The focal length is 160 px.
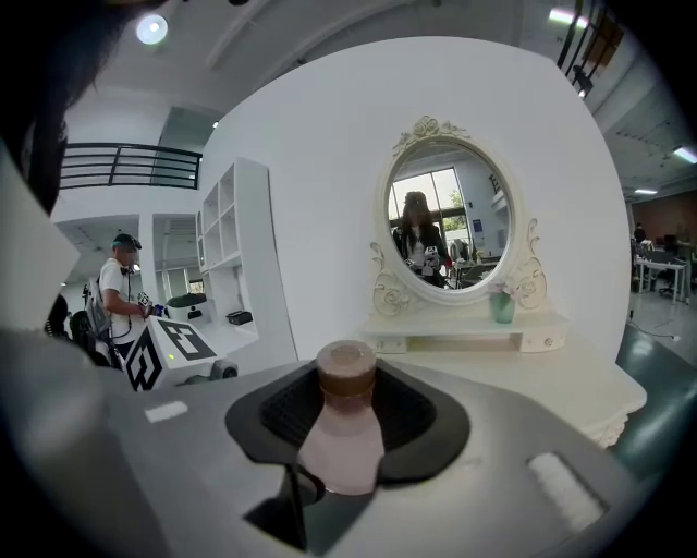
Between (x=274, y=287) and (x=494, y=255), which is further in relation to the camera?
(x=274, y=287)

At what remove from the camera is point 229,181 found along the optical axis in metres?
0.944

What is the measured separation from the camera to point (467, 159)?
449mm

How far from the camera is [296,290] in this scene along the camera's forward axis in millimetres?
961

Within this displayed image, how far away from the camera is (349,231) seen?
0.704 meters

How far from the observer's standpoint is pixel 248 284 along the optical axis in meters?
0.840

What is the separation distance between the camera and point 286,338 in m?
1.028

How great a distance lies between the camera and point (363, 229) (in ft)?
2.174

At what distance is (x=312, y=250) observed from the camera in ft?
2.769

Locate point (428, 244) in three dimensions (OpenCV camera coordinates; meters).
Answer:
(0.298, -0.127, 0.571)

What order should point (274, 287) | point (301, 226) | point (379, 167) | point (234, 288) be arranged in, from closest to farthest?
point (379, 167) → point (301, 226) → point (274, 287) → point (234, 288)

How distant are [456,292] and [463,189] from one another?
0.381 m

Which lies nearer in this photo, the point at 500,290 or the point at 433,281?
the point at 500,290

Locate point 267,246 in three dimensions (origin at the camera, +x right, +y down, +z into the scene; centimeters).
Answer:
(-51.4, -20.1, 96.5)

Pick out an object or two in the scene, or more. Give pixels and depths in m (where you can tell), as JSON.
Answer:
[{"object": "pale pink bottle", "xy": [342, 436]}, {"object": "brown cap", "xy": [346, 371], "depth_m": 0.085}]

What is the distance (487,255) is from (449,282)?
173 mm

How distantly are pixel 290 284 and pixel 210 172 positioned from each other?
2.391 m

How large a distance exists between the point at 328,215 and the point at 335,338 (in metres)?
0.632
